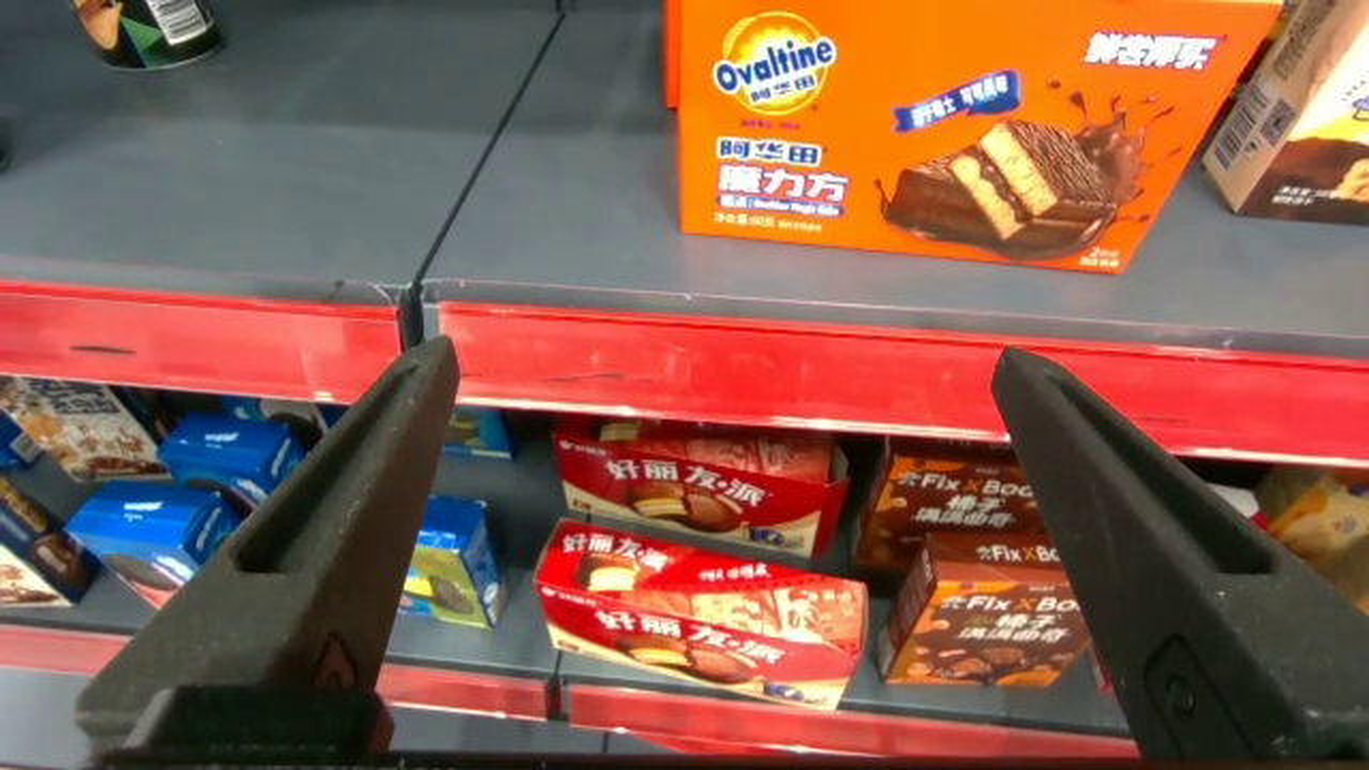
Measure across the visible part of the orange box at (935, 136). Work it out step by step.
Real size ≈ 16.9 cm
Edge pixels: (677, 136), (1203, 136)
Size in the image = 1203 - 677 = 526 px
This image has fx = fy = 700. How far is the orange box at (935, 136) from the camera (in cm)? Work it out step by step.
Depth = focal length * real size / size in the image = 700 * 16.9 / 526 = 22.5 cm
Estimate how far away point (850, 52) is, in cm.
21.9
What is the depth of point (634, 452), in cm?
58.4
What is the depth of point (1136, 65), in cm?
20.6
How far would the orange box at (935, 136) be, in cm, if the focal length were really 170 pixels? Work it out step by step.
Depth = focal length * real size / size in the image = 170 * 16.9 / 526 = 5.5 cm
